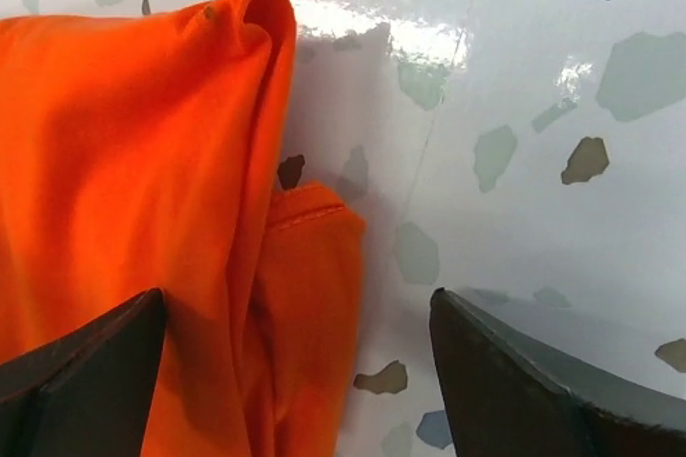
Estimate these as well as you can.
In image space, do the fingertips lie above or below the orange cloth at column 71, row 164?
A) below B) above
A)
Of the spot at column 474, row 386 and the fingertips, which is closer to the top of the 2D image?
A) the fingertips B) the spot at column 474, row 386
A)
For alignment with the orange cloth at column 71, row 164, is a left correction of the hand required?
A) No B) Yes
B)
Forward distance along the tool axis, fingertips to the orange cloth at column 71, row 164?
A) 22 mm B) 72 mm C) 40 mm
C)
